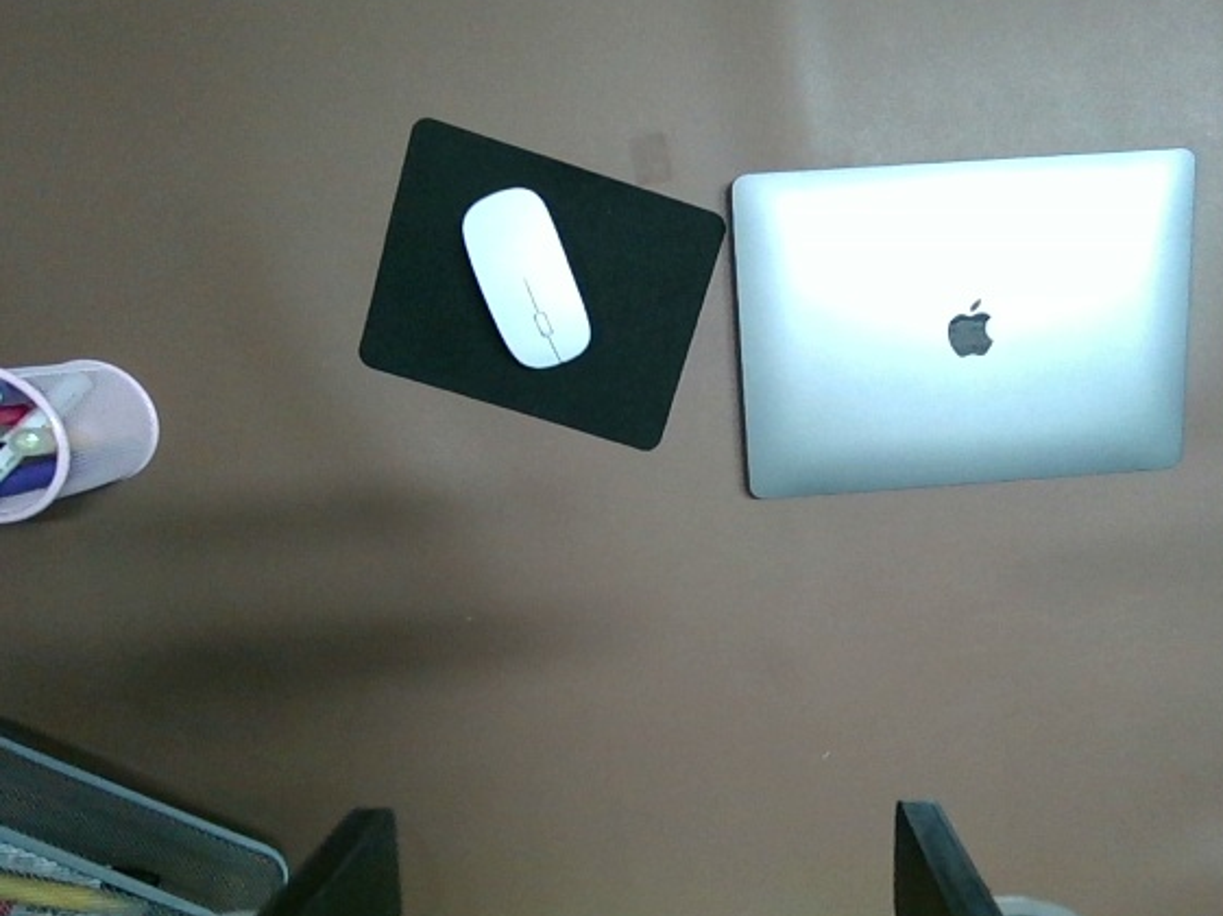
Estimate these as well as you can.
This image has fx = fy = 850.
The object referred to as the silver-grey laptop is roughly 30.3 centimeters long.
From the image, the width of the silver-grey laptop is estimated at 21.1 centimeters.
The camera sees the silver-grey laptop at a depth of 56.0 centimeters.
